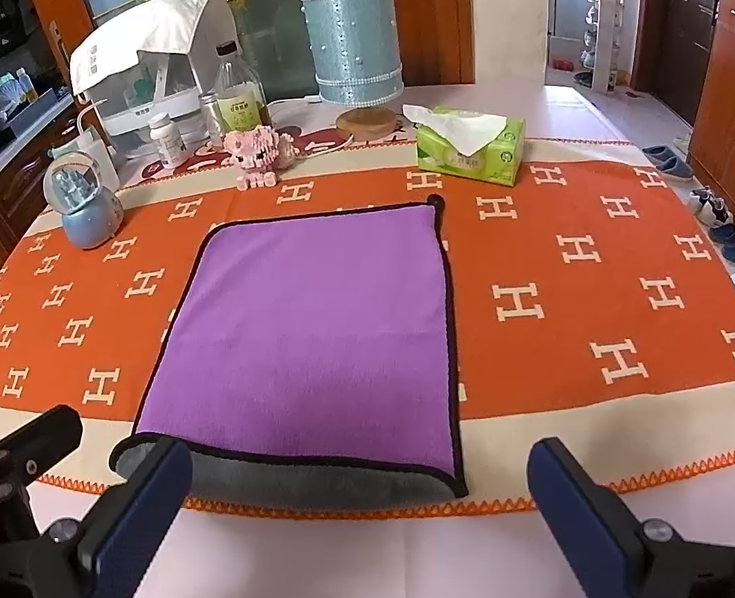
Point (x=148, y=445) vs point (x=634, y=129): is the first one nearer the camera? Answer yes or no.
yes
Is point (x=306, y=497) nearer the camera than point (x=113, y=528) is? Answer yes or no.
no
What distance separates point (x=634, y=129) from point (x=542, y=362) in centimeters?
approx. 249.8 centimeters
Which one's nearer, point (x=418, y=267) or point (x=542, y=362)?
point (x=542, y=362)
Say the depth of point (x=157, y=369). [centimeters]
approx. 38.6 centimeters
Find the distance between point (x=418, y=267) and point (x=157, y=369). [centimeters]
approx. 28.6 centimeters
